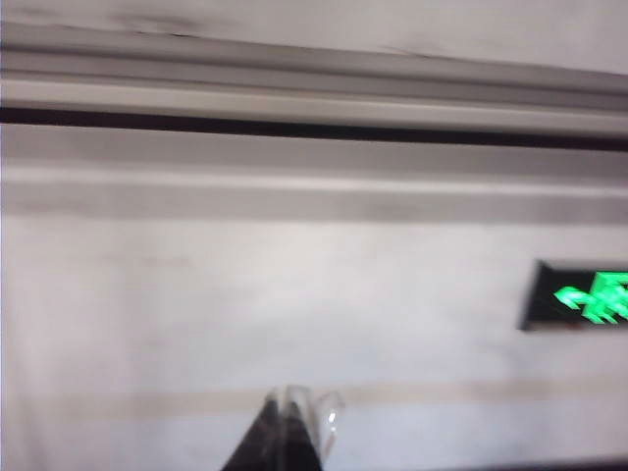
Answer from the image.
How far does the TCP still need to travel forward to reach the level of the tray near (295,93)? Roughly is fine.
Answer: Something like 30 cm.
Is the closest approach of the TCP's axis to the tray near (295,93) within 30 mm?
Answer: yes
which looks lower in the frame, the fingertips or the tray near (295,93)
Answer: The fingertips are lower in the frame.
